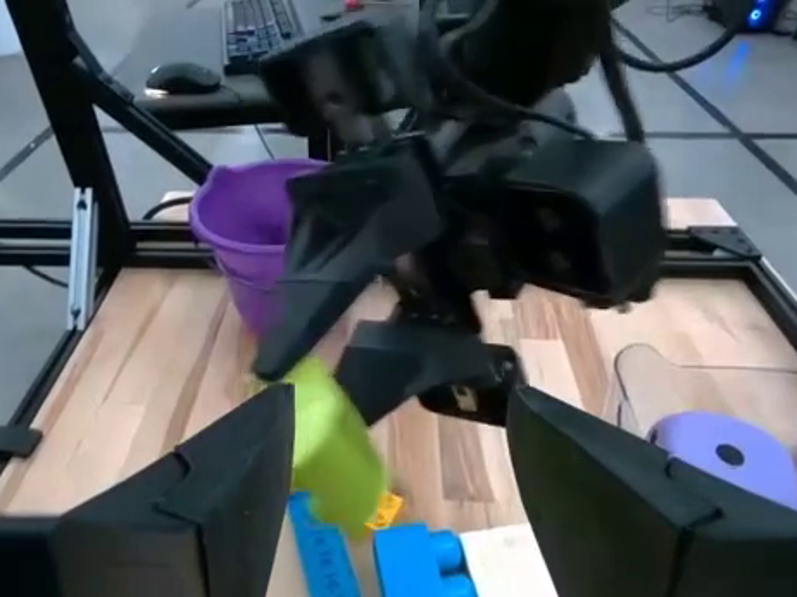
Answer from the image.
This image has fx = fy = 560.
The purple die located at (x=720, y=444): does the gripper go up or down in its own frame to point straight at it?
For pointing at the purple die located at (x=720, y=444), the required vertical shift in gripper coordinates is down.
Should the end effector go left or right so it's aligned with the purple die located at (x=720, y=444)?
To bring the tool in line with the purple die located at (x=720, y=444), nudge it right.
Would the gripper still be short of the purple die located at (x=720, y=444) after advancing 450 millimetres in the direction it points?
No
